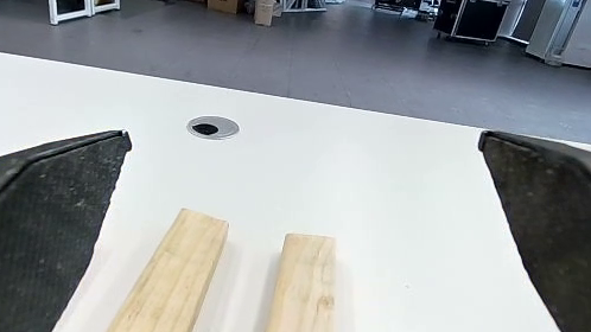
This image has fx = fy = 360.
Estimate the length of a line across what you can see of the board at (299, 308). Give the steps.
Actual size ≈ 3.3 cm
Opposite edges: (271, 307), (332, 310)
Size in pixels = √((332 − 271)² + (310 − 307)²) = 61 px
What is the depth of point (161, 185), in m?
0.305
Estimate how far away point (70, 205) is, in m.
0.074
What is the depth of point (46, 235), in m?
0.067
